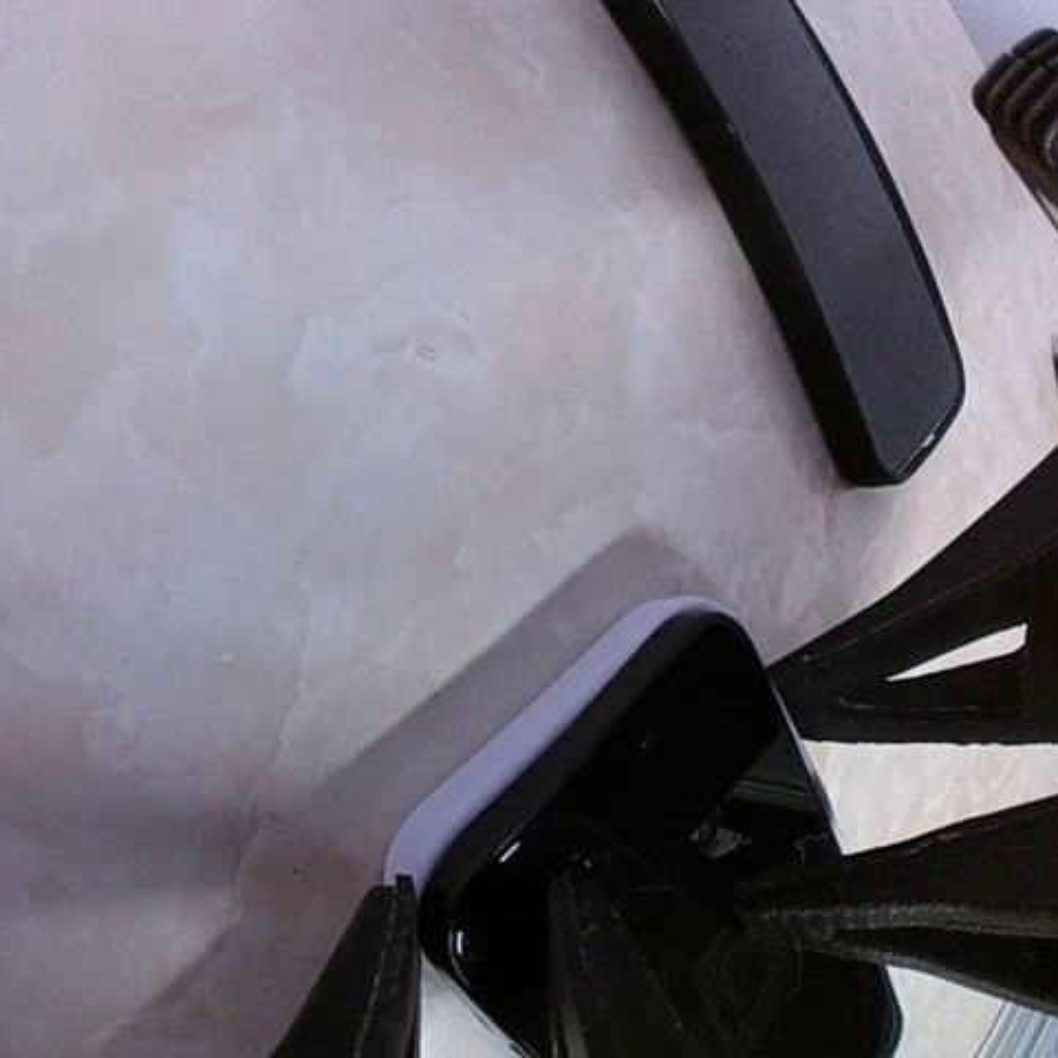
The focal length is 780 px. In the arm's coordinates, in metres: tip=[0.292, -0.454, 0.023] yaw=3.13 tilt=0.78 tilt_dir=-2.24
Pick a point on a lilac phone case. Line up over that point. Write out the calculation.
Lilac phone case: pixel (527, 735)
Spot straight below the gripper: (481, 915)
Error right in the picture ≈ 0.014 m
Error up in the picture ≈ 0.022 m
Picture right, in the arm's axes = (cos(yaw), sin(yaw)) = (cos(3.13), sin(3.13)) = (-1.000, 0.012)
Picture up, in the arm's axes = (-sin(yaw), cos(yaw)) = (-0.012, -1.000)
Move = error right × picture right + error up × picture up = 0.014 × (-1.000, 0.012) + 0.022 × (-0.012, -1.000) = (-0.014, -0.022) m
Target = tip + move = (0.292, -0.454) + (-0.014, -0.022) = (0.278, -0.476) m
Length of the move = √((-0.014)² + (-0.022)²) = 0.026 m
Already lined up (within 0.02 m)? 0.026 ≥ 0.02, so no
